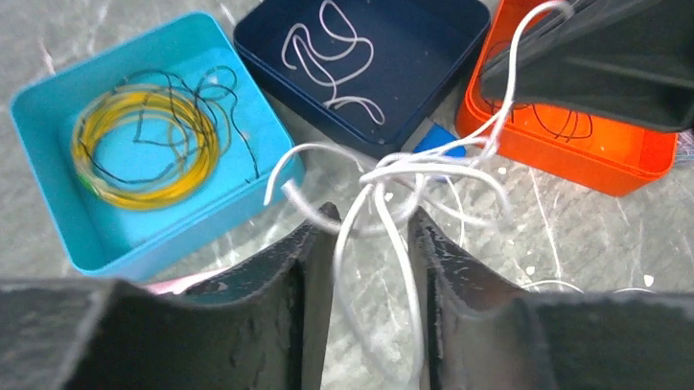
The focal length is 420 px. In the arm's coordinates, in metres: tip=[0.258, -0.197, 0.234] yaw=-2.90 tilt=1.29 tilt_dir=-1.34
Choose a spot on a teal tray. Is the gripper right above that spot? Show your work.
Teal tray: at (112, 236)
Where the gripper would land: (368, 284)
Gap right in the picture ≈ -0.224 m
Gap up in the picture ≈ 0.036 m
Picture right, in the arm's axes = (cos(yaw), sin(yaw)) = (cos(-2.90), sin(-2.90)) = (-0.971, -0.239)
Picture up, in the arm's axes = (-sin(yaw), cos(yaw)) = (0.239, -0.971)
Move = gap right × picture right + gap up × picture up = -0.224 × (-0.971, -0.239) + 0.036 × (0.239, -0.971) = (0.226, 0.019) m
New position = tip + move = (0.258, -0.197) + (0.226, 0.019) = (0.484, -0.178) m
Distance to move = √(0.226² + 0.019²) = 0.227 m
Lined up (within 0.02 m)? 0.227 ≥ 0.02, so no
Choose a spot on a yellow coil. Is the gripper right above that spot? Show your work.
Yellow coil: at (132, 102)
Where the gripper would land: (368, 284)
Gap right in the picture ≈ -0.231 m
Gap up in the picture ≈ 0.161 m
Picture right, in the arm's axes = (cos(yaw), sin(yaw)) = (cos(-2.90), sin(-2.90)) = (-0.971, -0.239)
Picture up, in the arm's axes = (-sin(yaw), cos(yaw)) = (0.239, -0.971)
Move = gap right × picture right + gap up × picture up = -0.231 × (-0.971, -0.239) + 0.161 × (0.239, -0.971) = (0.263, -0.101) m
New position = tip + move = (0.258, -0.197) + (0.263, -0.101) = (0.521, -0.298) m
Distance to move = √(0.263² + (-0.101)²) = 0.282 m
Lined up (within 0.02 m)? 0.282 ≥ 0.02, so no
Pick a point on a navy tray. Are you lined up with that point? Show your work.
Navy tray: at (423, 21)
Where the gripper would land: (368, 284)
Gap right in the picture ≈ 0.051 m
Gap up in the picture ≈ 0.278 m
Picture right, in the arm's axes = (cos(yaw), sin(yaw)) = (cos(-2.90), sin(-2.90)) = (-0.971, -0.239)
Picture up, in the arm's axes = (-sin(yaw), cos(yaw)) = (0.239, -0.971)
Move = gap right × picture right + gap up × picture up = 0.051 × (-0.971, -0.239) + 0.278 × (0.239, -0.971) = (0.017, -0.282) m
New position = tip + move = (0.258, -0.197) + (0.017, -0.282) = (0.275, -0.479) m
Distance to move = √(0.017² + (-0.282)²) = 0.283 m
Lined up (within 0.02 m)? 0.283 ≥ 0.02, so no
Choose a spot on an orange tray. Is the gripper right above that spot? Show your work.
Orange tray: at (559, 128)
Where the gripper would land: (368, 284)
Gap right in the picture ≈ 0.185 m
Gap up in the picture ≈ 0.152 m
Picture right, in the arm's axes = (cos(yaw), sin(yaw)) = (cos(-2.90), sin(-2.90)) = (-0.971, -0.239)
Picture up, in the arm's axes = (-sin(yaw), cos(yaw)) = (0.239, -0.971)
Move = gap right × picture right + gap up × picture up = 0.185 × (-0.971, -0.239) + 0.152 × (0.239, -0.971) = (-0.143, -0.192) m
New position = tip + move = (0.258, -0.197) + (-0.143, -0.192) = (0.115, -0.389) m
Distance to move = √((-0.143)² + (-0.192)²) = 0.239 m
Lined up (within 0.02 m)? 0.239 ≥ 0.02, so no
